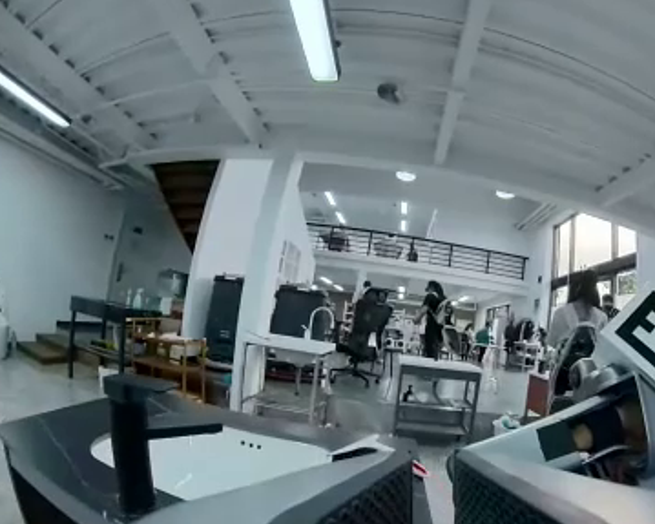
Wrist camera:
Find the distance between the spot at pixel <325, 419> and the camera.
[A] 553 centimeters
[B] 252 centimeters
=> B
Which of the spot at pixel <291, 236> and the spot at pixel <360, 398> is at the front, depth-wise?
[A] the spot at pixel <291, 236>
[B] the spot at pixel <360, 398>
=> B
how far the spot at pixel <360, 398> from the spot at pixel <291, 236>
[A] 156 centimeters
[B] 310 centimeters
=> B
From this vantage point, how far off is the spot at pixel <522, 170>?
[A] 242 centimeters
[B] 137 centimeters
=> A
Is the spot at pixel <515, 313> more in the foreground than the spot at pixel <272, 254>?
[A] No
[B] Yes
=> A
